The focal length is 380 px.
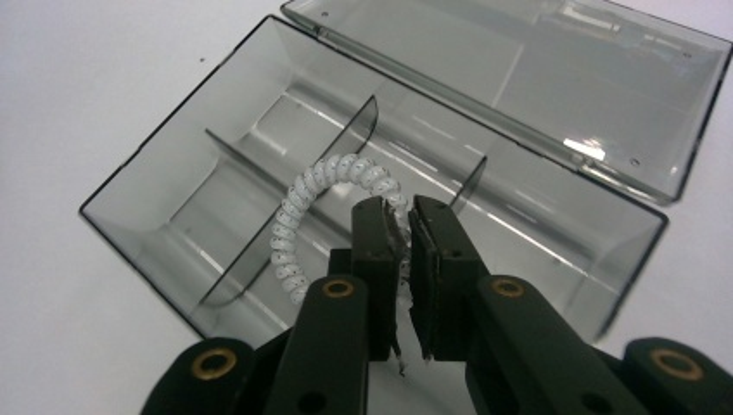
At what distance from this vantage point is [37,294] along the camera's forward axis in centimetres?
19.5

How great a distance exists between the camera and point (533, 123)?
186 mm

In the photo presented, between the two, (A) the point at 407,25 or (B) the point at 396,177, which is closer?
(B) the point at 396,177

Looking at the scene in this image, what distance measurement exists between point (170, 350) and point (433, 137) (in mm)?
160

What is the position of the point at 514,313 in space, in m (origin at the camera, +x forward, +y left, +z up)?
(0.063, -0.025, -0.018)

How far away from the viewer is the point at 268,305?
17.3 centimetres

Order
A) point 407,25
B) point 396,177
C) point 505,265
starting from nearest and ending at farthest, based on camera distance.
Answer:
point 505,265, point 396,177, point 407,25

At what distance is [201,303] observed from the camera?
156 mm

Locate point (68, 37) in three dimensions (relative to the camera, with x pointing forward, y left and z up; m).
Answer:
(0.261, 0.208, 0.119)

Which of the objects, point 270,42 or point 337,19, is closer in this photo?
point 270,42

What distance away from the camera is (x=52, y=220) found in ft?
0.69

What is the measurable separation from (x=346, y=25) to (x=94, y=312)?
20.9 centimetres

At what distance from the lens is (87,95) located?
0.24 m

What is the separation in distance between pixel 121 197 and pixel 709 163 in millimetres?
263

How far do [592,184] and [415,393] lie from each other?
0.10m

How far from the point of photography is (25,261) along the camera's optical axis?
0.665 ft

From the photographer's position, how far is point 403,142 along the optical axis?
18.9cm
